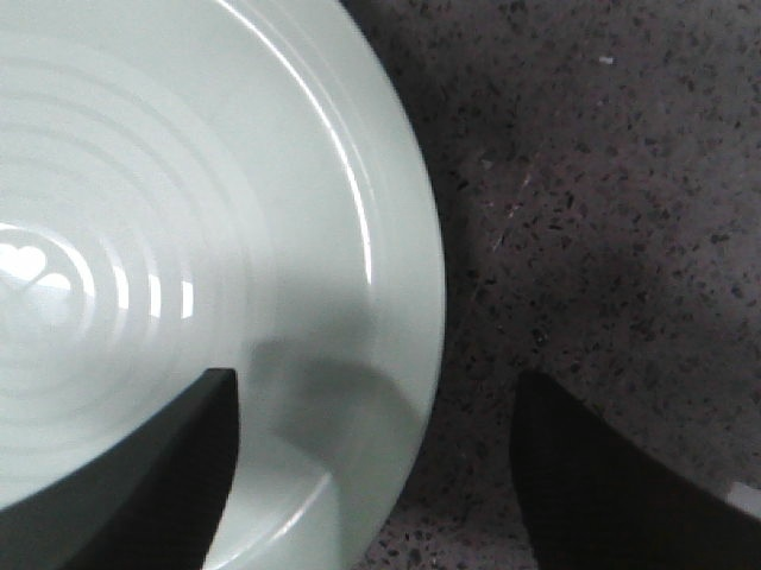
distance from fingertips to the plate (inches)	2.4
